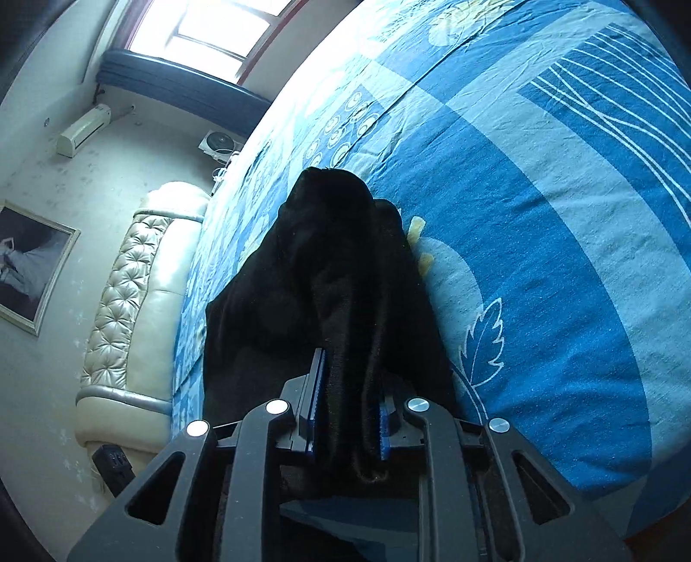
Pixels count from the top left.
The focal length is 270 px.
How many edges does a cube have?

12 edges

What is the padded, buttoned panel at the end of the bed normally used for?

Leaning back against in bed

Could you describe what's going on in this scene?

A gripper is holding a piece of black fabric over a bed with a blue patterned cover. The bed has a cream headboard with a tufted panel, and there is a framed picture on the wall and a bright window at the top. The whole view is tilted.

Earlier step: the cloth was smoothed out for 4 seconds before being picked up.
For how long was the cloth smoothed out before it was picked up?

4 seconds

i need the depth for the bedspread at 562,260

80 mm.

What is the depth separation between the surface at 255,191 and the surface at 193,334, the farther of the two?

210 mm.

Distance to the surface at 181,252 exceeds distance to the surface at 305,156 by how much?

1047 mm.

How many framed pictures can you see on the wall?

There is one framed picture on the wall.

